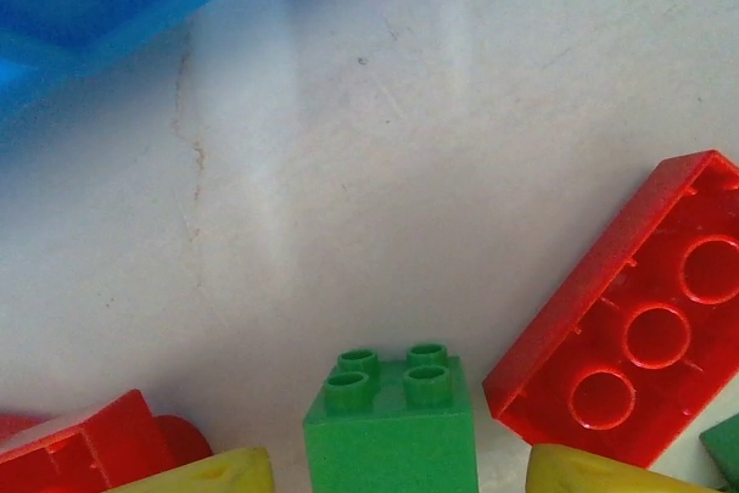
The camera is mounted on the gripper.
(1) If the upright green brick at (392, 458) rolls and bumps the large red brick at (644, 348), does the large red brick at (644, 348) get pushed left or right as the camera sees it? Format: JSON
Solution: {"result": "right"}
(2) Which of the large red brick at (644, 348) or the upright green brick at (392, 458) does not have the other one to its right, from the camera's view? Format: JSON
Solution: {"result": "the large red brick"}
